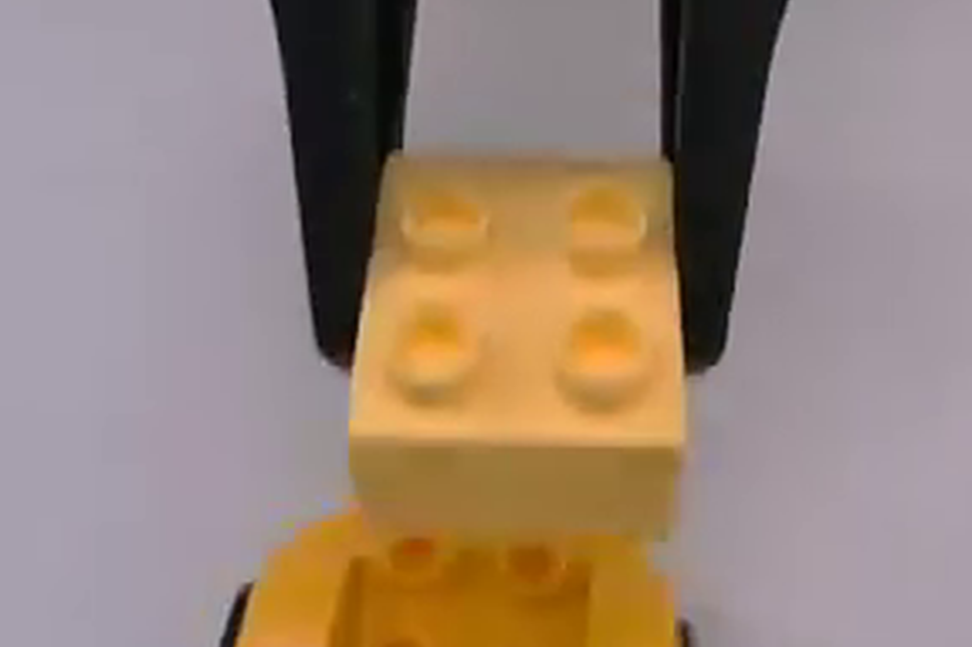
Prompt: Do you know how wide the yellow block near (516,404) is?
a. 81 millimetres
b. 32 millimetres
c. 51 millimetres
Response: b.

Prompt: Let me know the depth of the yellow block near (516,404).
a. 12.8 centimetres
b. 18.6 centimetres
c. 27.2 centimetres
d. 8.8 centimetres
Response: a.

